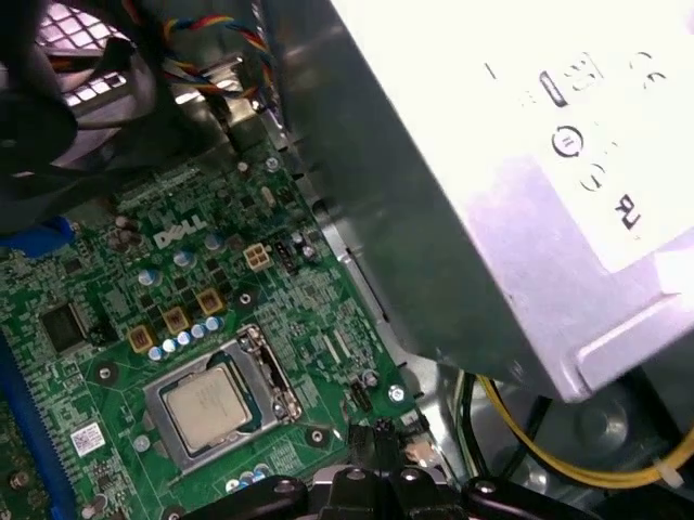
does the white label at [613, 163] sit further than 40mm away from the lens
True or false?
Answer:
true
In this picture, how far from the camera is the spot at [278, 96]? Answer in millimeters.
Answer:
189
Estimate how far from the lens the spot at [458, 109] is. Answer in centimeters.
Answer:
8.0
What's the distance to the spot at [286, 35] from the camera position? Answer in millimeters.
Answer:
125
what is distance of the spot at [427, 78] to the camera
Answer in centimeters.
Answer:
8.1
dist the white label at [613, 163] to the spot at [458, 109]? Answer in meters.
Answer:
0.031
